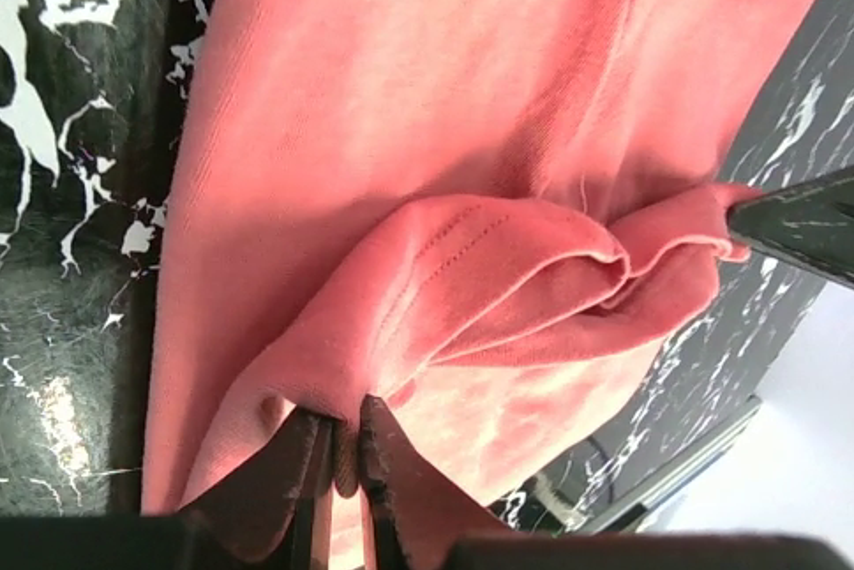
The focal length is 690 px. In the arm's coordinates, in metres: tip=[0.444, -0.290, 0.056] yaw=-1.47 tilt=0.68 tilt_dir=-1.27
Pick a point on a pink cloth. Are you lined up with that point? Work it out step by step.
Pink cloth: at (471, 94)
Going straight down, the gripper lands at: (278, 331)
Gap right in the picture ≈ 0.060 m
Gap up in the picture ≈ 0.043 m
Picture right, in the arm's axes = (cos(yaw), sin(yaw)) = (cos(-1.47), sin(-1.47)) = (0.101, -0.995)
Picture up, in the arm's axes = (-sin(yaw), cos(yaw)) = (0.995, 0.101)
Move = gap right · picture right + gap up · picture up = 0.060 · (0.101, -0.995) + 0.043 · (0.995, 0.101) = (0.049, -0.055) m
New position = tip + move = (0.444, -0.290) + (0.049, -0.055) = (0.493, -0.345) m
Distance to move = √(0.049² + (-0.055)²) = 0.074 m
Lined up (within 0.02 m)? 0.074 ≥ 0.02, so no
